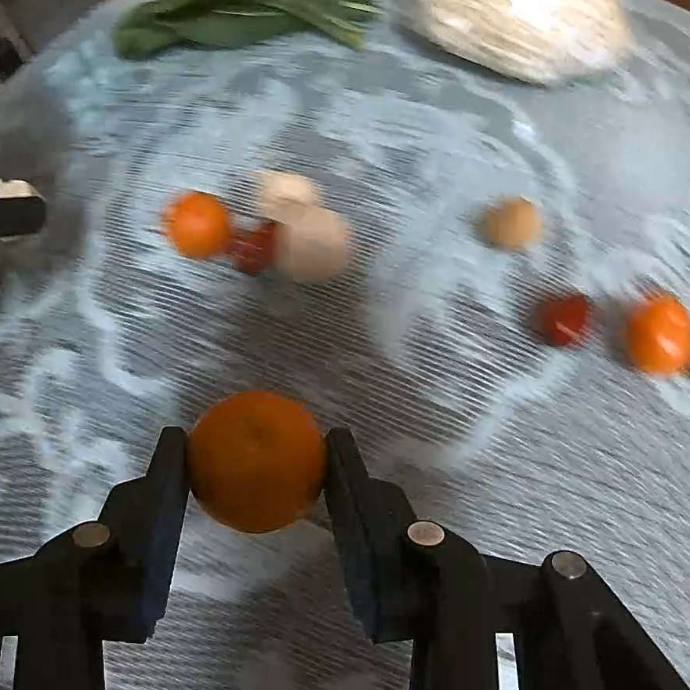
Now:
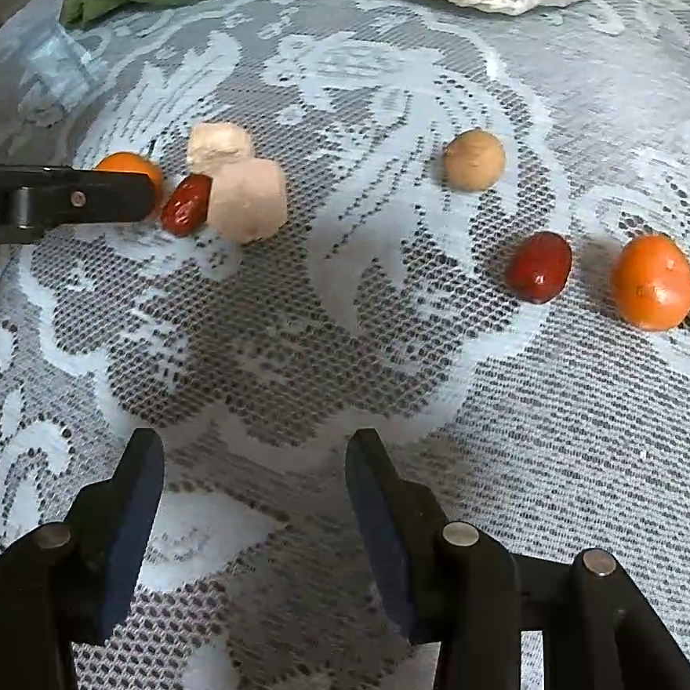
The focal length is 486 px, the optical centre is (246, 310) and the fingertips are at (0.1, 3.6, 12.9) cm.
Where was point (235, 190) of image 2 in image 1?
[301, 237]
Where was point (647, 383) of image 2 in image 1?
[652, 421]
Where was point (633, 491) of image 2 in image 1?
[639, 512]
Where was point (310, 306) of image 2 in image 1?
[366, 346]
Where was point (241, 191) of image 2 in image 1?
[306, 238]
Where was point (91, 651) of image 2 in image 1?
[141, 656]
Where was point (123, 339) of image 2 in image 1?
[189, 365]
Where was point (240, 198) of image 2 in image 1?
[305, 244]
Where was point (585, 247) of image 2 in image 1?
[603, 302]
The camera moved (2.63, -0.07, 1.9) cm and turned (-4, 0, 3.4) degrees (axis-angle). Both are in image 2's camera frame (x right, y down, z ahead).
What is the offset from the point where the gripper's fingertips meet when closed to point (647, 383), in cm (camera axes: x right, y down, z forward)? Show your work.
In image 1: (652, 421)
Lens distortion: too large to triangulate
Depth ≈ 12.7 cm
Right of the camera ≈ 14.3 cm
Down from the camera ≈ 2.6 cm
From the fingertips = (right, down, depth) − fingertips = (14.3, 2.6, 12.7) − (0.1, 3.6, 12.9) = (14.2, -1.0, -0.2) cm
Would closing now pinch that exact spot? no
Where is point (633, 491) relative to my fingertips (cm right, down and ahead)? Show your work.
In image 1: (639, 512)
Lens distortion: too large to triangulate
Depth ≈ 11.4 cm
Right of the camera ≈ 12.9 cm
Down from the camera ≈ 6.0 cm
From the fingertips = (right, down, depth) − fingertips = (12.9, 6.0, 11.4) − (0.1, 3.6, 12.9) = (12.8, 2.4, -1.5) cm
Would closing now pinch that exact spot? no
